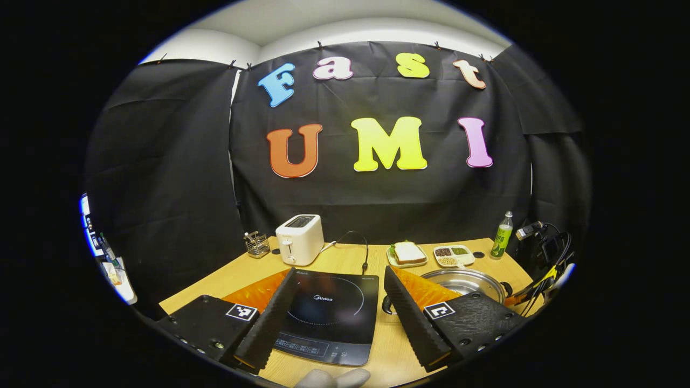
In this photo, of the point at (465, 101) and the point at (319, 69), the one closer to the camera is the point at (465, 101).
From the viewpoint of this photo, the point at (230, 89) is 68.1 centimetres away.
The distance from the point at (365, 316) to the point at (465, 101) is 108.5 centimetres.
